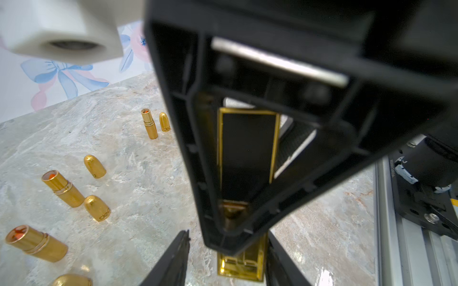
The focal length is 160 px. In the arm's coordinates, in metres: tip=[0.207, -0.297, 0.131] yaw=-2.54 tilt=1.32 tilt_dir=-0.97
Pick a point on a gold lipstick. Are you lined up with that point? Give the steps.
Gold lipstick: at (62, 187)
Going straight down, the gripper lands at: (223, 284)
Offset right in the image: about -0.212 m
Offset up in the image: about 0.085 m
Image right, in the arm's axes = (cos(yaw), sin(yaw)) = (cos(-2.54), sin(-2.54)) = (-0.824, -0.566)
Image up, in the arm's axes = (-sin(yaw), cos(yaw)) = (0.566, -0.824)
Move = offset right * image right + offset up * image up = -0.212 * (-0.824, -0.566) + 0.085 * (0.566, -0.824) = (0.223, 0.050) m
Goal = tip + move = (0.207, -0.297) + (0.223, 0.050) = (0.430, -0.247) m
Length of the move = sqrt(0.223^2 + 0.050^2) = 0.229 m
Lined up (within 0.02 m)? 0.229 >= 0.02, so no
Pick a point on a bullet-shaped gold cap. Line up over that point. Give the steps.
Bullet-shaped gold cap: at (94, 166)
Going straight down, the gripper lands at: (223, 284)
Offset right in the image: about -0.209 m
Offset up in the image: about 0.134 m
Image right, in the arm's axes = (cos(yaw), sin(yaw)) = (cos(-2.54), sin(-2.54)) = (-0.824, -0.566)
Image up, in the arm's axes = (-sin(yaw), cos(yaw)) = (0.566, -0.824)
Move = offset right * image right + offset up * image up = -0.209 * (-0.824, -0.566) + 0.134 * (0.566, -0.824) = (0.248, 0.008) m
Goal = tip + move = (0.207, -0.297) + (0.248, 0.008) = (0.455, -0.289) m
Length of the move = sqrt(0.248^2 + 0.008^2) = 0.248 m
Lined up before moving (within 0.02 m)? 0.248 >= 0.02, so no
